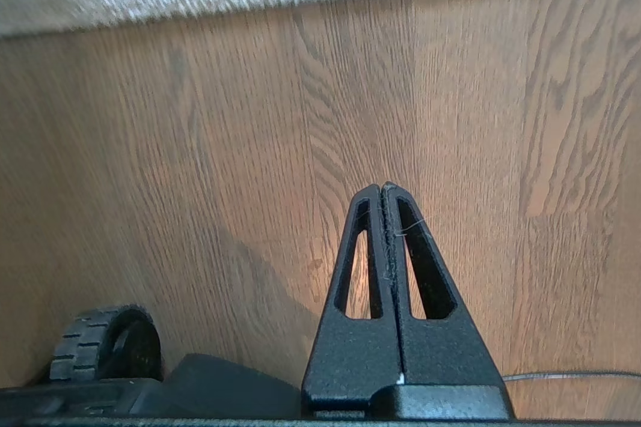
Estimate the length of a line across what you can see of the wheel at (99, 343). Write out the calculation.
Real size ≈ 12.1 cm
Opposite edges: (58, 344), (159, 342)
Apparent size = sqrt((159 - 58)^2 + (344 - 342)^2) = 101 px
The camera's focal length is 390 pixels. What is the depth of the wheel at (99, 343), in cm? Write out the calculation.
Distance from the camera = focal length * real size / apparent size = 390 * 12.1 / 101 = 46.7 cm
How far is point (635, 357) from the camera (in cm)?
56.6
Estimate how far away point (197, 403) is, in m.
0.42
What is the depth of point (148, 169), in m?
0.47
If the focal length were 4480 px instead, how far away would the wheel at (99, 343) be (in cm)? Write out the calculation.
Distance from the camera = focal length * real size / apparent size = 4480 * 12.1 / 101 = 536.7 cm
